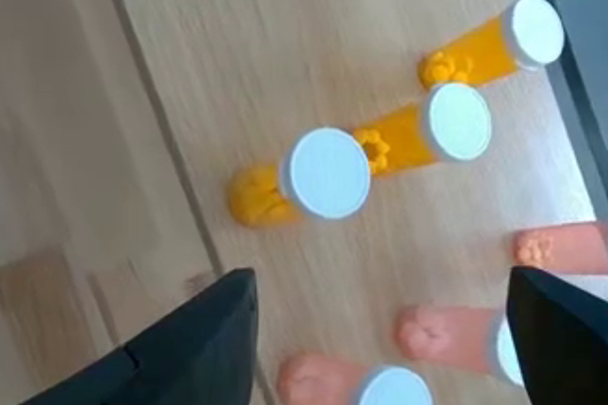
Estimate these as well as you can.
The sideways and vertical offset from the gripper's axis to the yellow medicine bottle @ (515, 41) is six centimetres right and three centimetres up.
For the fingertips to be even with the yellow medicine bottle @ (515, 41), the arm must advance fourteen centimetres.
